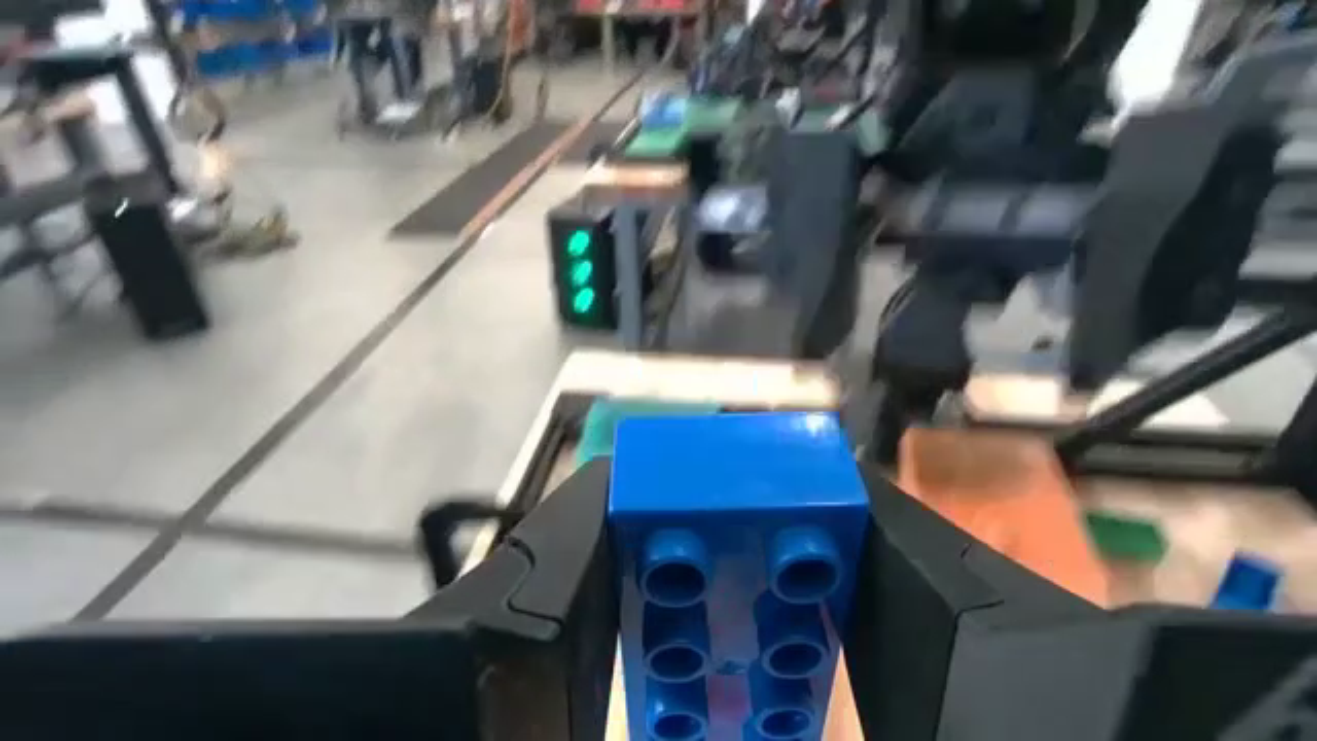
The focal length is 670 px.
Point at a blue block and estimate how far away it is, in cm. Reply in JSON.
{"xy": [737, 497], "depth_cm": 8.4}
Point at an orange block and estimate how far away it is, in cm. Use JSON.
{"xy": [984, 474], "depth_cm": 59.3}
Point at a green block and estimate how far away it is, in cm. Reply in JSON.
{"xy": [1126, 536], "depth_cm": 57.7}
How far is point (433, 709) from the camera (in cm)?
3.6
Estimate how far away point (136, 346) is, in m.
2.72
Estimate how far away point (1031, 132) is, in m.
0.20
